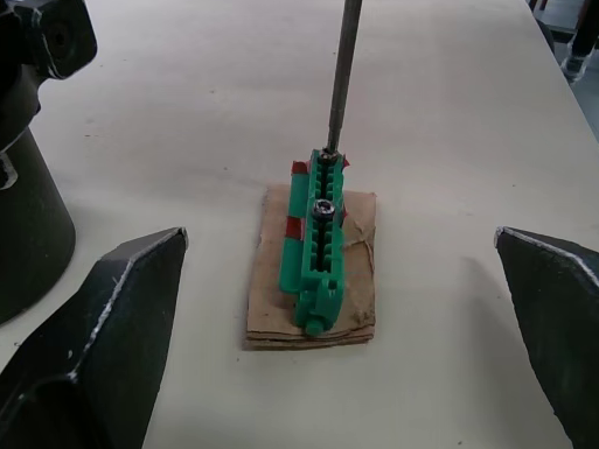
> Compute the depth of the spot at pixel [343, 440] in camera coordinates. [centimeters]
8.4 cm
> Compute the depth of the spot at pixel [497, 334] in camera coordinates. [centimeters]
9.9 cm
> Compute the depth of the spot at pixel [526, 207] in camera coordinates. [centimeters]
12.7 cm
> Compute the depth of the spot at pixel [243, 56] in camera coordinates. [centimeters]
19.4 cm
